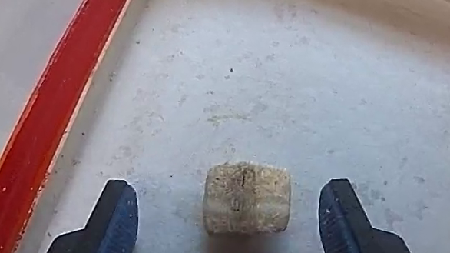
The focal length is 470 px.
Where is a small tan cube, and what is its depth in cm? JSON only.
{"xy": [243, 194], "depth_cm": 11.2}
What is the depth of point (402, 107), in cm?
15.4
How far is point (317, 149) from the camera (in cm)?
14.4
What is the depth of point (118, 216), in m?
0.11
